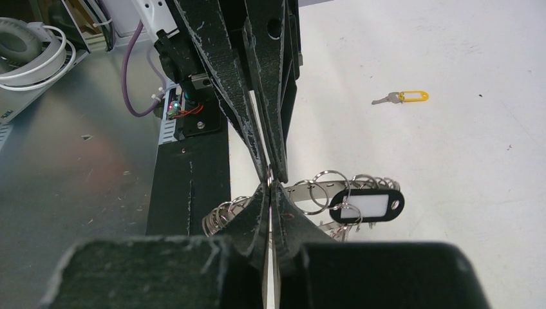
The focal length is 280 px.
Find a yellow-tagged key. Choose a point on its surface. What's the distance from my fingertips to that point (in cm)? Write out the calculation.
Where the fingertips would meet: at (271, 190), depth ≈ 14.9 cm
Yellow-tagged key: at (408, 96), depth ≈ 47.1 cm
Forward = object depth - fingertip depth = 47.1 - 14.9 = 32.2 cm
Right of the fingertips ≈ 23.1 cm
Down from the fingertips ≈ -12.1 cm
Total distance = √(forward² + right² + down²) = √(32.2² + 23.1² + (-12.1)²) = 41.4 cm
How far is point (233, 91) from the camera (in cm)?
14.4
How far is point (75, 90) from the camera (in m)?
0.62
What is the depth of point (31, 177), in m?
0.49
